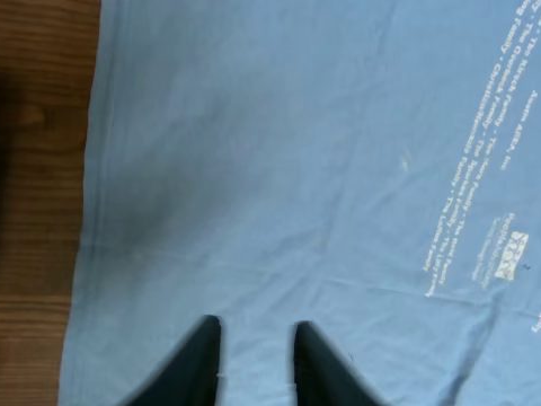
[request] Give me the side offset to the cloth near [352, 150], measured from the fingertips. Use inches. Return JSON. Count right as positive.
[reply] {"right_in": 2.5}
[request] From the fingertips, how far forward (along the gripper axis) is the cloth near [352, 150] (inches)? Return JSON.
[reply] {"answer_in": 6.5}
